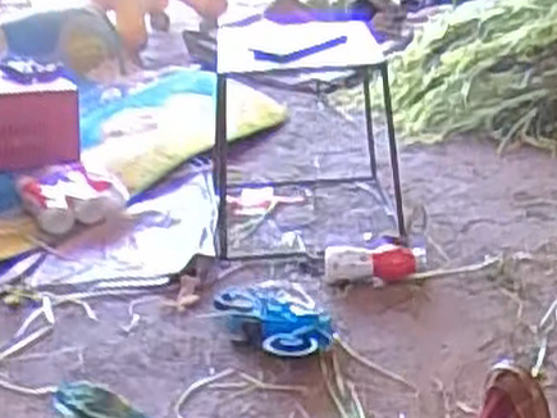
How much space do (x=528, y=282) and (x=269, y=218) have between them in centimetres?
47.6

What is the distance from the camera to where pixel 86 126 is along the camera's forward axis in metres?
2.085

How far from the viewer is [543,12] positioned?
2505 mm

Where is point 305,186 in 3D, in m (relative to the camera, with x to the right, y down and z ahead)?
(0.052, -0.042, 1.852)

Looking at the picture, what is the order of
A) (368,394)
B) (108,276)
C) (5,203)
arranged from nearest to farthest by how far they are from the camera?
(368,394) → (108,276) → (5,203)

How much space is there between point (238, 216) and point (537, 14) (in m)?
1.185

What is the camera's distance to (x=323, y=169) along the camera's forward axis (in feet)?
6.478

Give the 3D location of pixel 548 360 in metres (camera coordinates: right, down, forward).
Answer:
(0.361, 0.203, 1.268)

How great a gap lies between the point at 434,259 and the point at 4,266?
0.681m

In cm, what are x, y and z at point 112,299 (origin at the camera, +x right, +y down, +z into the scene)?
(-24.3, 13.3, 145.4)

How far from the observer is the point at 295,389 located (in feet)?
3.956

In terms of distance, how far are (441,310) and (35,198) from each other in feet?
2.412

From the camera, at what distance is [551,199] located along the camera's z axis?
5.899ft

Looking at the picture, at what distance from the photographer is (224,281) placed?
1.491 meters

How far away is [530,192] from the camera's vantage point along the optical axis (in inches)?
72.33

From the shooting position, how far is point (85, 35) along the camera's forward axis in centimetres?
252.7

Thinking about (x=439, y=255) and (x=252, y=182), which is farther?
(x=252, y=182)

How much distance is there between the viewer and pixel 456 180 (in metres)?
1.927

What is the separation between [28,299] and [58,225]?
244mm

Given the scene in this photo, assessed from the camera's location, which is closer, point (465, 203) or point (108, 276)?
point (108, 276)

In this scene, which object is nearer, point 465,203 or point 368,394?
point 368,394

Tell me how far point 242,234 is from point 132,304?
0.291 metres

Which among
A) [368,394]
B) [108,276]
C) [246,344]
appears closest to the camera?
[368,394]
